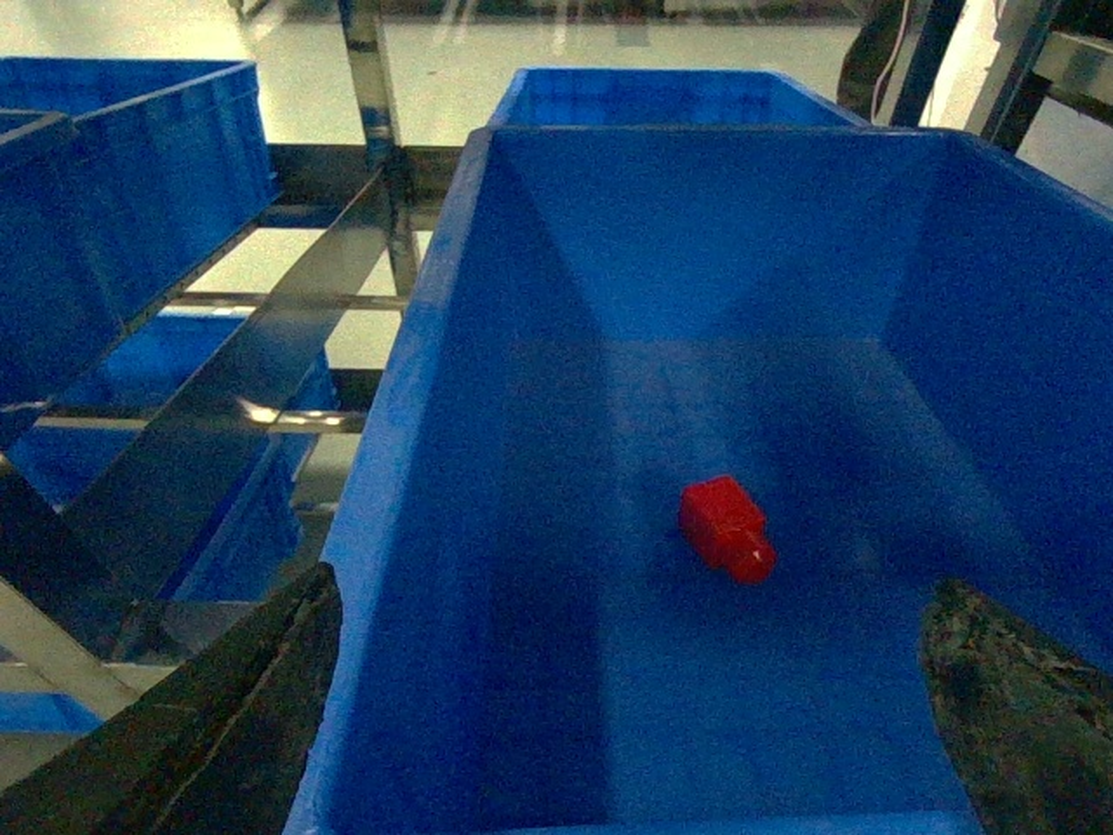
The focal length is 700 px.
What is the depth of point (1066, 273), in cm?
38.9
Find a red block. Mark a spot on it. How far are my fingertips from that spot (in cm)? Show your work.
Where the fingertips would meet: at (630, 592), depth ≈ 10.1 cm
Red block: at (726, 527), depth ≈ 36.8 cm
Forward = object depth - fingertip depth = 36.8 - 10.1 = 26.7 cm
Right of the fingertips ≈ 7.4 cm
Down from the fingertips ≈ 2.7 cm
Total distance = sqrt(forward^2 + right^2 + down^2) = sqrt(26.7^2 + 7.4^2 + 2.7^2) = 27.8 cm
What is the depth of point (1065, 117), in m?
0.776
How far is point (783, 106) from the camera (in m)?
0.833
